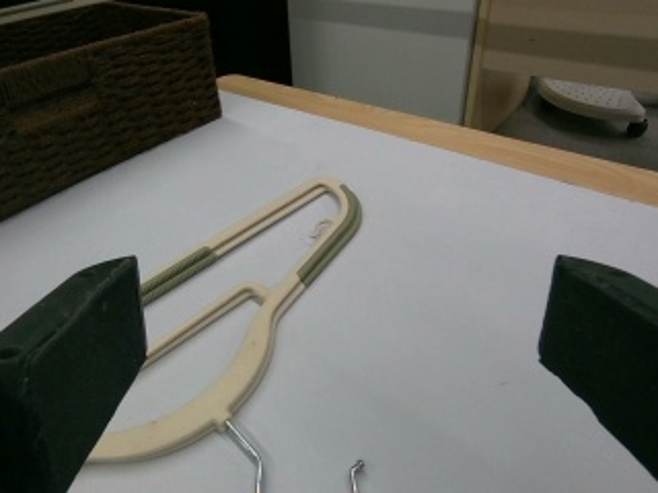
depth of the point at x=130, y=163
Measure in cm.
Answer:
approx. 47 centimetres
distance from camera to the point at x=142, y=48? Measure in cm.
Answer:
approx. 44 centimetres
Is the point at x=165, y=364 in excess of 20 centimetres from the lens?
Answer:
yes
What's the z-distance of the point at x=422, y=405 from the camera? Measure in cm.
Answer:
approx. 24 centimetres
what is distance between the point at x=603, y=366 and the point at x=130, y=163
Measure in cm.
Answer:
approx. 48 centimetres
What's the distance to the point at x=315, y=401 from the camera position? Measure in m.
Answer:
approx. 0.24 metres
